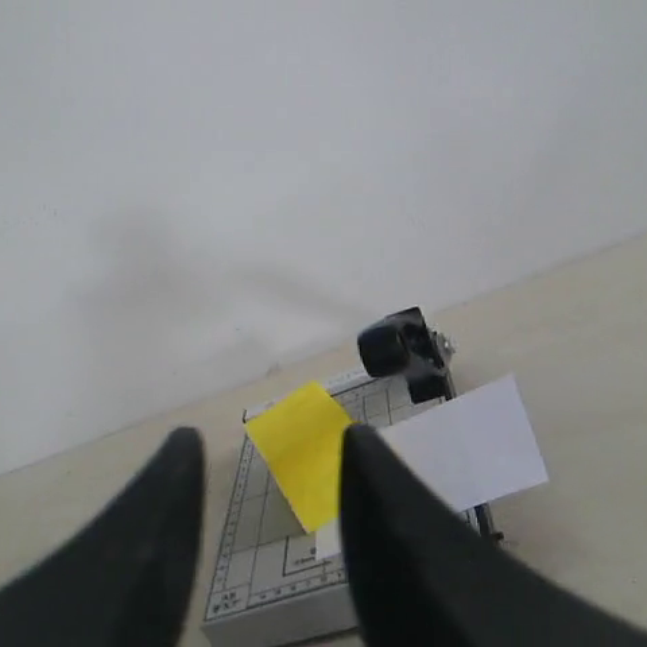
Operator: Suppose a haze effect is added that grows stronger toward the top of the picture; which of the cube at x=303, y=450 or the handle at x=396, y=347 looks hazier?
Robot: the handle
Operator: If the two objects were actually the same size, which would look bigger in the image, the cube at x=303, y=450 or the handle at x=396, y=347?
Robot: the handle
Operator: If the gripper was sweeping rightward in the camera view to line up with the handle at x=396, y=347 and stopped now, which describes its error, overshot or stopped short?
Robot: stopped short
